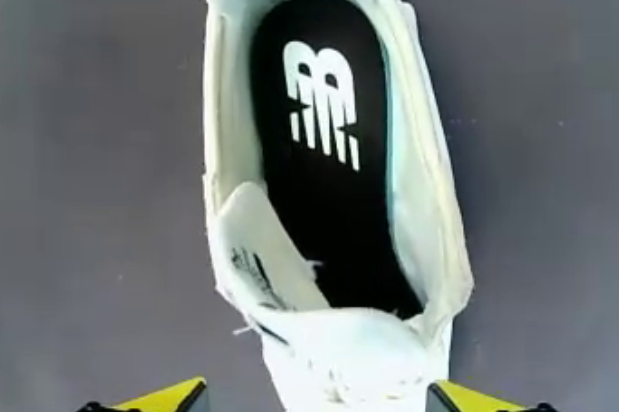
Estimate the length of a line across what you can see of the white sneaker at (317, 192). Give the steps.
Physical size ≈ 7.9 cm
Opposite edges: (206, 215), (449, 166)
Size in the image = √((449 − 206)² + (215 − 166)²) = 248 px
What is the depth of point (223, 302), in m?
0.242
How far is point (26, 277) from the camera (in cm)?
25.8
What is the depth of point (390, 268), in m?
0.185
